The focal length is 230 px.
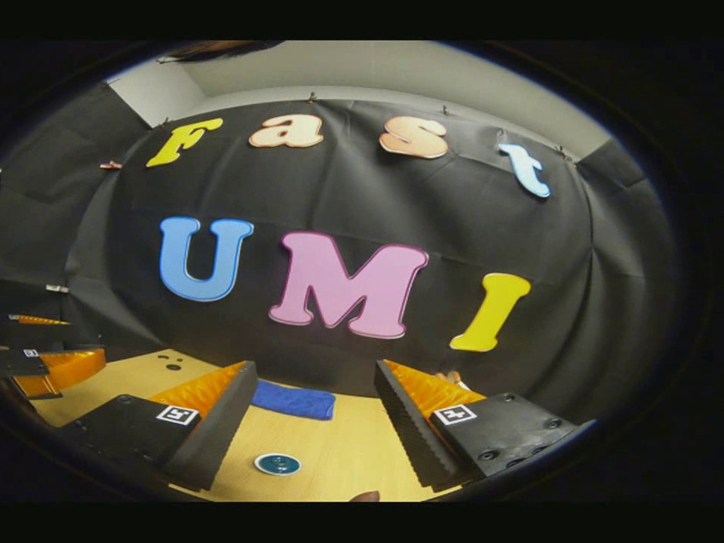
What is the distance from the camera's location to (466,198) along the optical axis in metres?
0.574

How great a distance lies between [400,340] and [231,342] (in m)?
0.504

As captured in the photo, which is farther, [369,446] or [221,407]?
[369,446]

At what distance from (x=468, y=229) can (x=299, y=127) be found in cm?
61.3

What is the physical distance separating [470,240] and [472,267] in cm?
8.5

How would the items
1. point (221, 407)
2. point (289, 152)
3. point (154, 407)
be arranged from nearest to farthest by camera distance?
point (154, 407)
point (221, 407)
point (289, 152)

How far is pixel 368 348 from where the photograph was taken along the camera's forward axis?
601 mm

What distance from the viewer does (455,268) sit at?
592 mm

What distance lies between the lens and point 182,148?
1.497ft

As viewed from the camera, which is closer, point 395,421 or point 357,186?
point 395,421

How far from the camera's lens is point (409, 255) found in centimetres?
58.0

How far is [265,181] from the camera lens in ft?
1.788

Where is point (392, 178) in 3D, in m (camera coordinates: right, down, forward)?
(0.096, -0.288, 0.571)

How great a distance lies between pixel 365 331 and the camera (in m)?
0.592

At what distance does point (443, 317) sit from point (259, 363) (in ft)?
1.859

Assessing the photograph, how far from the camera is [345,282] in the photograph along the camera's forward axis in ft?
1.882

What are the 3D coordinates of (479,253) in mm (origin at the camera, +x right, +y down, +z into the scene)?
(346, -67, 590)
